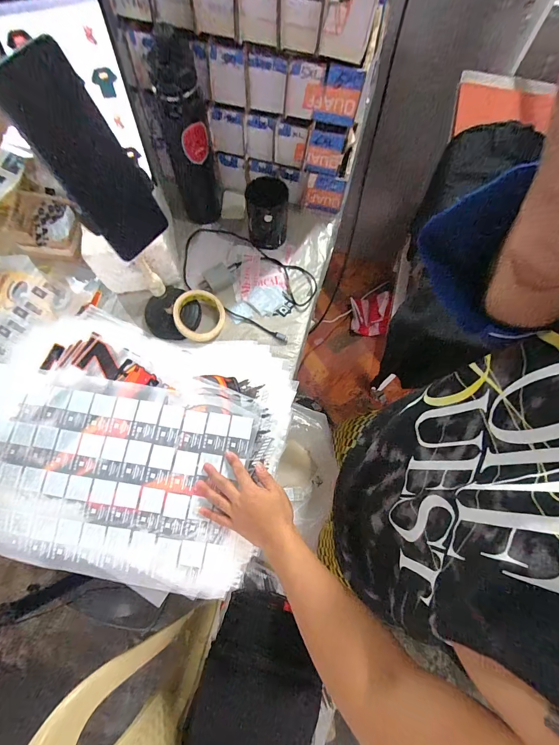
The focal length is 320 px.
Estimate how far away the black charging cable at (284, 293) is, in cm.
64.4
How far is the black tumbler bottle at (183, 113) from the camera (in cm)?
56.6
